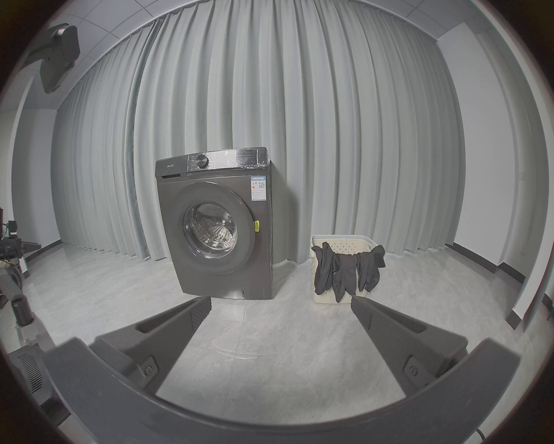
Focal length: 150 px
How much extra distance from the camera does the spot at <355, 232> have compared with the spot at <326, 317>, in cm? Roughly is fine. Just the number.
52
How much extra distance from the camera does the spot at <395, 294> have compared with the spot at <324, 264>, in cm? Roughly is fine. Just the number.
12
What depth would a depth sensor at the camera report for the spot at <318, 228>, in cm? Roughly is fine. Just the number.
120
Estimate the distance between the camera and the spot at <223, 224>. Give it in cm. Roughly is fine. Just the number.
82
What's the depth to the spot at <272, 338>, in cm? Roughly is fine. Just the number.
60
What's the spatial distance between the spot at <395, 294> and the spot at <326, 317>, in cm? Roughly is fine. Just the number.
53
